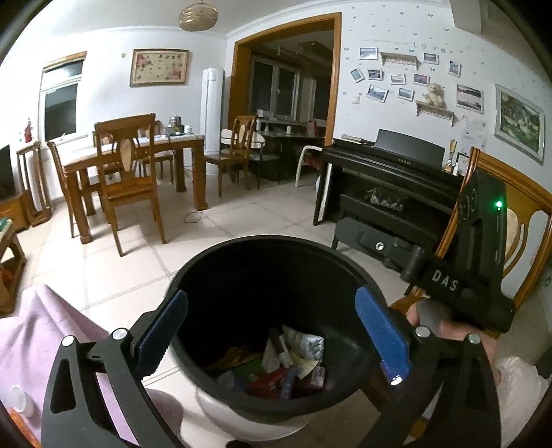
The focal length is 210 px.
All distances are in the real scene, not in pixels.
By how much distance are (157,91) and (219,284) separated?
3.653 metres

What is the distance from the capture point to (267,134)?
10.525 ft

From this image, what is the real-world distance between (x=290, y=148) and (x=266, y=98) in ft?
5.602

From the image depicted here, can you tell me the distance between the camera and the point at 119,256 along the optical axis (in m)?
1.339

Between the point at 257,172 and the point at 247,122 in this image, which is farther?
the point at 257,172

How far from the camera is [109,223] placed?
69.01 inches

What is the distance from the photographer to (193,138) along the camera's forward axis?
5.855 ft

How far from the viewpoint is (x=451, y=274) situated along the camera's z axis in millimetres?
115

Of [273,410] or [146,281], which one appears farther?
[146,281]

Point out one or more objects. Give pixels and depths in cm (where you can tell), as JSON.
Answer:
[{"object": "black bin", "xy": [262, 241], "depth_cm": 34.5}, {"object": "black piano", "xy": [396, 172], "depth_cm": 126.7}, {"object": "purple cloth", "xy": [41, 338]}, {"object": "wooden chair", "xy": [528, 206]}]

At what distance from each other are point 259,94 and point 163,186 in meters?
2.778

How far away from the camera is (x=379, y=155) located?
4.619 feet

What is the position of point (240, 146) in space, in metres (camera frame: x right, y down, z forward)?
(-0.405, -1.146, 2.723)

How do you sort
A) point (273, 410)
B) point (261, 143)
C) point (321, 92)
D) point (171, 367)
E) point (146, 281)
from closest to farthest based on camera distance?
point (273, 410) < point (171, 367) < point (146, 281) < point (261, 143) < point (321, 92)

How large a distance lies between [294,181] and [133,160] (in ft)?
8.355

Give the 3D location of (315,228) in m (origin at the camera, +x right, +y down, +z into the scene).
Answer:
(0.430, -0.025, 2.023)

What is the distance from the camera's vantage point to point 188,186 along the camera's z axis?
2783 millimetres

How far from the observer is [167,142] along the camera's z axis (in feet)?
5.271
